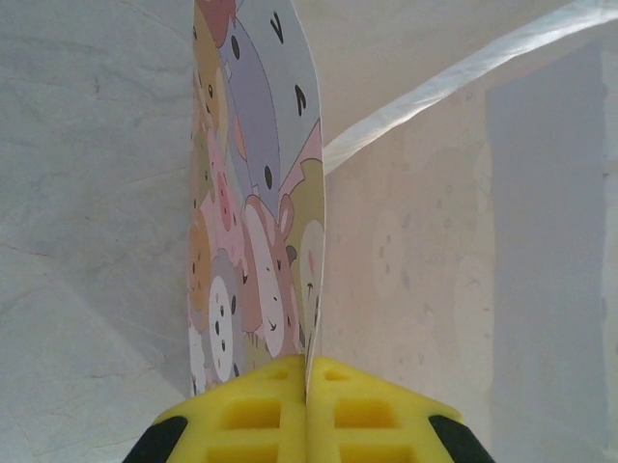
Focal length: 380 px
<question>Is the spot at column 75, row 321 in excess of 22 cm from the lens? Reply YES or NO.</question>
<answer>YES</answer>
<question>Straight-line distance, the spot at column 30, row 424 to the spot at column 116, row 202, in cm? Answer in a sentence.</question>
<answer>The 3D distance between the spot at column 30, row 424 and the spot at column 116, row 202 comes to 17.6 cm.</answer>
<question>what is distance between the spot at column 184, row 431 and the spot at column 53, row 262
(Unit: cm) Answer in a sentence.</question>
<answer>The distance of the spot at column 184, row 431 from the spot at column 53, row 262 is about 28.9 cm.</answer>
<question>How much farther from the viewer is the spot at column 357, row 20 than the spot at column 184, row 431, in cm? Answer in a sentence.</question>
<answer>The depth gap between the spot at column 184, row 431 and the farther spot at column 357, row 20 is 31.9 cm.</answer>
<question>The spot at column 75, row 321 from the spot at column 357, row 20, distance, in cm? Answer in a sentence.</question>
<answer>The spot at column 357, row 20 lies at a distance from the spot at column 75, row 321 of about 37.4 cm.</answer>
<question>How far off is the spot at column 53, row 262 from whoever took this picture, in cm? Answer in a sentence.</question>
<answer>The camera is separated from the spot at column 53, row 262 by 28.9 cm.</answer>
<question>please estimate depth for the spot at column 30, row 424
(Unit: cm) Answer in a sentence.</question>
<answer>The camera sees the spot at column 30, row 424 at a depth of 27.7 cm.</answer>
